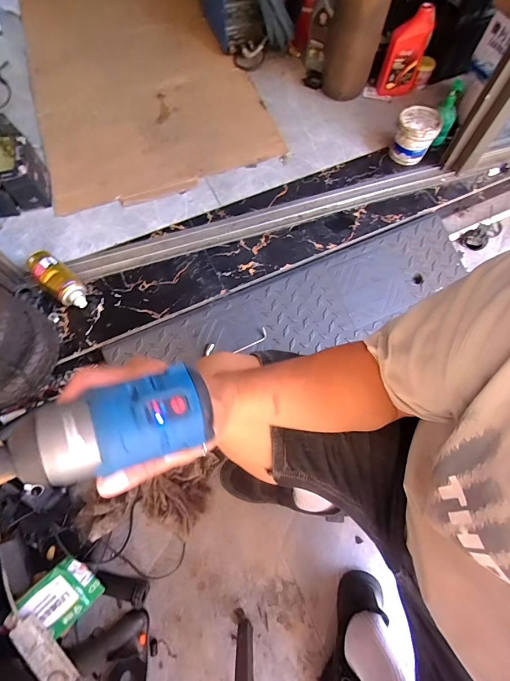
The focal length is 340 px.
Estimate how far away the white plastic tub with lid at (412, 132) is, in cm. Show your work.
Endpoints: (424, 105), (406, 166)
Real size ≈ 18.9 cm
Size in pixels = √((424 − 406)² + (166 − 105)²) = 64 px
Depth = focal length × real size / size in pixels = 340 × 18.9 / 64 = 100.4 cm
